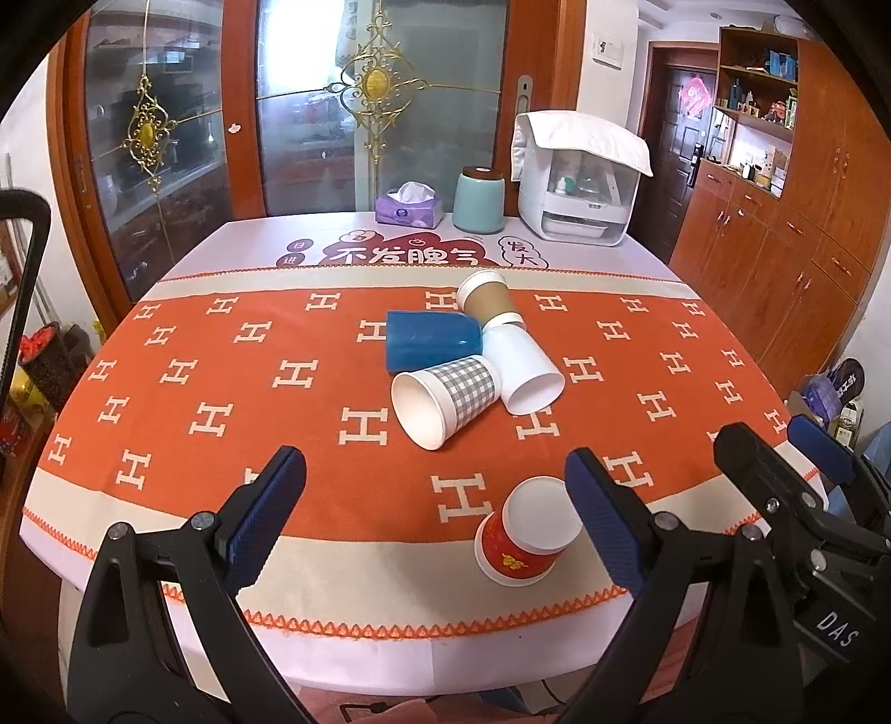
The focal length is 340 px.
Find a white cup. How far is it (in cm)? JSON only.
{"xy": [533, 383], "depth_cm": 32.1}
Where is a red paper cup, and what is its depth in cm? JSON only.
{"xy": [521, 539], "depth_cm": 18.0}
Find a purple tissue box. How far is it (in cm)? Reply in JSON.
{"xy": [425, 214], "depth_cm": 70.1}
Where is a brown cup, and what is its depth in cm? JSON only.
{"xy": [484, 295], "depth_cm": 41.1}
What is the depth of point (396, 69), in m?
0.599
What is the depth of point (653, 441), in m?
0.321
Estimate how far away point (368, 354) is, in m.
0.403
